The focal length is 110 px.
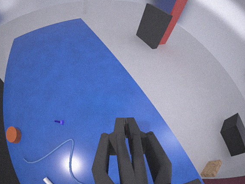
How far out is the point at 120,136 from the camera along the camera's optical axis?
0.313 feet

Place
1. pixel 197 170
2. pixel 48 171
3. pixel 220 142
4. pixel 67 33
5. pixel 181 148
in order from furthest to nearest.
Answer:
pixel 220 142, pixel 197 170, pixel 67 33, pixel 181 148, pixel 48 171

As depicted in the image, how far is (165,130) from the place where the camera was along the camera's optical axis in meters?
0.340

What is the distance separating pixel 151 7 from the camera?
1.329 m

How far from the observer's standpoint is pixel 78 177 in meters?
0.210

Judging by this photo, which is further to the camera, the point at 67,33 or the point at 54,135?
the point at 67,33

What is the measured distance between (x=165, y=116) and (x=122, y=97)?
89.3cm

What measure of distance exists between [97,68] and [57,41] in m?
0.303

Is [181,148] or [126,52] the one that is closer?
[181,148]

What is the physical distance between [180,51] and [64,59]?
232.8 centimetres

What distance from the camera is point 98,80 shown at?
38.6 centimetres

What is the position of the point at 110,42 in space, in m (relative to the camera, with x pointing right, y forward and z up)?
(-0.189, 1.574, 0.763)

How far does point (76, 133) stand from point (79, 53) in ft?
1.106

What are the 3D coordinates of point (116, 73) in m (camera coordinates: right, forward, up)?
(-0.022, 0.423, 0.073)

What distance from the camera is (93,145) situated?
0.270 m

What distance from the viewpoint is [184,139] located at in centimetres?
99.5

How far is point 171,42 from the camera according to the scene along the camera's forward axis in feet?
7.012
